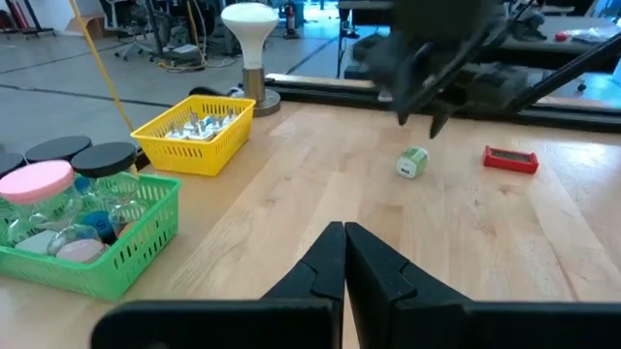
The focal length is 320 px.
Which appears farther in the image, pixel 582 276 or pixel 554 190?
pixel 554 190

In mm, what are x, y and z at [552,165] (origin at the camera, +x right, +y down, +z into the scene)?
(328, -18, 426)

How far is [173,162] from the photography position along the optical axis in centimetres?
40.8

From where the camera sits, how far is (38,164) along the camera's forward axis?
0.239 meters

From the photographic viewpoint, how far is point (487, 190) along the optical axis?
1.250ft

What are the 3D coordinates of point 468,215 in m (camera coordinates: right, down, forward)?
(0.169, 0.041, 0.342)

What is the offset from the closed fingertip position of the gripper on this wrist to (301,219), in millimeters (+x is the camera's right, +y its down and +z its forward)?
(-23, 26, 232)

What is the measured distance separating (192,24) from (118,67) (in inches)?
44.29

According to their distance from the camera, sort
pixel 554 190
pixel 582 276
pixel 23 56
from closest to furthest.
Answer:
1. pixel 582 276
2. pixel 554 190
3. pixel 23 56

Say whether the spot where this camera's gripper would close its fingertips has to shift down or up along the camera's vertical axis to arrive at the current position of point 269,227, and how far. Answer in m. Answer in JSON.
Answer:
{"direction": "down", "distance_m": 0.033}

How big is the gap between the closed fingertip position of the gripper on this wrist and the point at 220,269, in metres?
0.210

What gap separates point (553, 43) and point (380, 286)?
37.81 inches

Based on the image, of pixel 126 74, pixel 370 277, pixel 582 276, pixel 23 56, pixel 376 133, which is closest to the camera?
pixel 370 277

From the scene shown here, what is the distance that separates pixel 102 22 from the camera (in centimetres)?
481.3

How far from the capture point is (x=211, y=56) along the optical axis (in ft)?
14.343

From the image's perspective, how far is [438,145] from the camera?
18.74 inches

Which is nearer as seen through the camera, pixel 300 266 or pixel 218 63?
pixel 300 266

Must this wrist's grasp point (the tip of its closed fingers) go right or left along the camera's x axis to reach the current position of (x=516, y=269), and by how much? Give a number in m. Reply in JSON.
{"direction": "right", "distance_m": 0.173}

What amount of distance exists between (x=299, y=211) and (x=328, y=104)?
1.091ft

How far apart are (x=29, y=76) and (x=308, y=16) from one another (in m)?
3.743

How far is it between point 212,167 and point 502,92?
0.329 metres

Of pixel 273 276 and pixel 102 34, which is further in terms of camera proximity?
pixel 102 34

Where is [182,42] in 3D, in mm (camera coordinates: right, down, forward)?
(-1792, -1874, 4298)

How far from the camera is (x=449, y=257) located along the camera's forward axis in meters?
0.293

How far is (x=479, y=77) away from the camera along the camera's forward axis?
0.293m

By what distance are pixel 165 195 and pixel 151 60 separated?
4.829 meters

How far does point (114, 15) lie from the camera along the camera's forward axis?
411.3 centimetres
